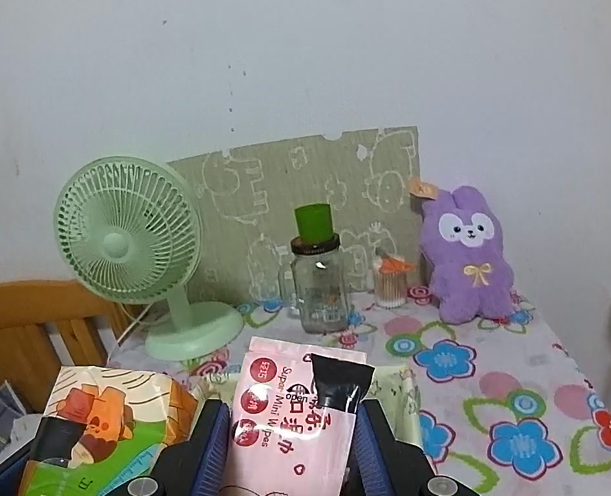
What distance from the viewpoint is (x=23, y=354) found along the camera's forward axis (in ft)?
2.65

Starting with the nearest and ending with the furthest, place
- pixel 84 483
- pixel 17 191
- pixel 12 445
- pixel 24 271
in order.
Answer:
pixel 84 483
pixel 12 445
pixel 17 191
pixel 24 271

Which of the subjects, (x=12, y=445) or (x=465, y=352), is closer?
(x=465, y=352)

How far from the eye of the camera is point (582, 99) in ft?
1.87

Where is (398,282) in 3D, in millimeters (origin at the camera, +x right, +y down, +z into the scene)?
(149, 53, 625)

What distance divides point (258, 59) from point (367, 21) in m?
0.19

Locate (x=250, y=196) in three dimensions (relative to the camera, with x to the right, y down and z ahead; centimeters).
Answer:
(-9.4, -9.0, 69.0)

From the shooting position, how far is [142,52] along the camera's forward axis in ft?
2.00

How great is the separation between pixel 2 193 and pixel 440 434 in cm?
94.8

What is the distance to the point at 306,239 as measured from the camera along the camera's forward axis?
0.57m

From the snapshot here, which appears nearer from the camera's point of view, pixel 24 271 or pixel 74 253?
pixel 74 253

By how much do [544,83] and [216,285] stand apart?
0.72 metres

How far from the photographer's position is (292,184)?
2.224 feet

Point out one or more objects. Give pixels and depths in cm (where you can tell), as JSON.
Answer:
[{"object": "glass jar", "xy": [318, 282]}, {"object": "tissue pack", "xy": [88, 425], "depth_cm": 11.0}, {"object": "purple plush bunny", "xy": [470, 257], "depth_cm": 56.0}, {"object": "cotton-swab holder", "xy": [389, 282], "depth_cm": 62.7}, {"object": "green desk fan", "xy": [130, 250], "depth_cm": 47.8}, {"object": "flowered tablecloth", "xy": [522, 418], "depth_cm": 35.5}]

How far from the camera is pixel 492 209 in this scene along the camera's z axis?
0.66m

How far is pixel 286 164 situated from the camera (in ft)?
2.19

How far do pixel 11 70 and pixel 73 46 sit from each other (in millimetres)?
176

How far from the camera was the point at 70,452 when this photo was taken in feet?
0.33
